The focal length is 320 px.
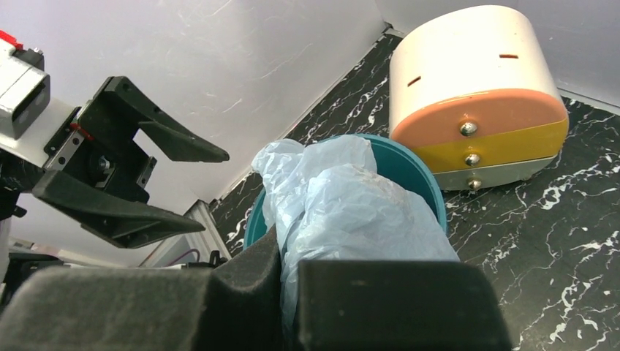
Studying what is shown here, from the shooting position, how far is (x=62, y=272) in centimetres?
3.3

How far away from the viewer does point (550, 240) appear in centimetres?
48.3

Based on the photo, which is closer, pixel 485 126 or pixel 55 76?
pixel 485 126

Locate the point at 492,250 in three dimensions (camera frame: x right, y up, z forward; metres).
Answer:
(0.297, -0.117, 0.514)

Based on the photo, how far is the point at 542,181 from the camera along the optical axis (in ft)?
1.722

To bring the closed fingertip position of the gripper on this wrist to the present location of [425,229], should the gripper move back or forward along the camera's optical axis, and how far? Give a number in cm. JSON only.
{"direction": "back", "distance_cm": 4.5}

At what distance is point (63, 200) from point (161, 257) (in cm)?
74.1

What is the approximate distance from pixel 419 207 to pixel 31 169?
323 mm

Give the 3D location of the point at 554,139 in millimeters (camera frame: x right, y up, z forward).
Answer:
(324, 52, 416)

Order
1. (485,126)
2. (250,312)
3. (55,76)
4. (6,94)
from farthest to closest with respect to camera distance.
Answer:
(55,76), (485,126), (6,94), (250,312)

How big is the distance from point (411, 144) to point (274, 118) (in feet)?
1.690

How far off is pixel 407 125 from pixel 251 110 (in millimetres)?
516

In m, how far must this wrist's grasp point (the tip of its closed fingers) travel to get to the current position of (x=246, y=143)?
0.775

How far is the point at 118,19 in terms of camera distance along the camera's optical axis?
58.2 cm

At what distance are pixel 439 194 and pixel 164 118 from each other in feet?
0.914

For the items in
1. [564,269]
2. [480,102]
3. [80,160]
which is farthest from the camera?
[564,269]

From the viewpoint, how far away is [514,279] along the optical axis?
1.580 ft

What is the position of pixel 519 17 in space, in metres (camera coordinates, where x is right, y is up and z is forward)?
(0.291, 0.224, 0.436)

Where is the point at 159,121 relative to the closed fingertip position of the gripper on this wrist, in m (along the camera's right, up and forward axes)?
(-0.136, 0.072, 0.149)

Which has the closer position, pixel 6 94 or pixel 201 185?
pixel 6 94

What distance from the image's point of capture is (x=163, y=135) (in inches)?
12.16

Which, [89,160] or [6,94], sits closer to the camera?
[6,94]

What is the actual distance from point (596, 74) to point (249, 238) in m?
0.619

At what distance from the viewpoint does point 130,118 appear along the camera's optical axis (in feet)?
0.976

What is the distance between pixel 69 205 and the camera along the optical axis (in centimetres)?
22.8

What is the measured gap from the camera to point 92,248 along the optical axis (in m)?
0.818

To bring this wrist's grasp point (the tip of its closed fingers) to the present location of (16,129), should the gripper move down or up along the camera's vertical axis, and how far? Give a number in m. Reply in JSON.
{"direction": "up", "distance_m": 0.053}
